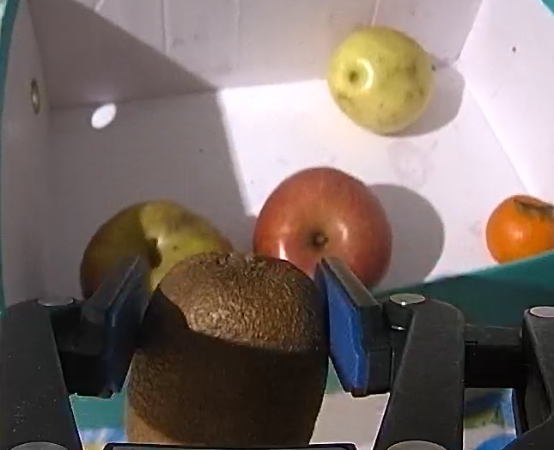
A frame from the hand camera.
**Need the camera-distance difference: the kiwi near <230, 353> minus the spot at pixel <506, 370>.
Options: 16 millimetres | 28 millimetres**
28 millimetres

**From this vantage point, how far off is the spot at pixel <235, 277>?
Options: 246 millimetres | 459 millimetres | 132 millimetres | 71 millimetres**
132 millimetres

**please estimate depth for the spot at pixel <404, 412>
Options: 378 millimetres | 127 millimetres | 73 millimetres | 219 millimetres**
73 millimetres

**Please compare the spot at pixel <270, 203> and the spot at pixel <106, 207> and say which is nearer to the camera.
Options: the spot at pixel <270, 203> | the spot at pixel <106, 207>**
the spot at pixel <270, 203>

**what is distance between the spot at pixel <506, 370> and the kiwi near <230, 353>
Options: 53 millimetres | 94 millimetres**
53 millimetres

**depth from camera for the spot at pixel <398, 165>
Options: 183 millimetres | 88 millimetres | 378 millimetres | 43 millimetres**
378 millimetres

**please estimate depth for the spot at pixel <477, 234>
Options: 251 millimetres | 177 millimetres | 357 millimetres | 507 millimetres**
357 millimetres

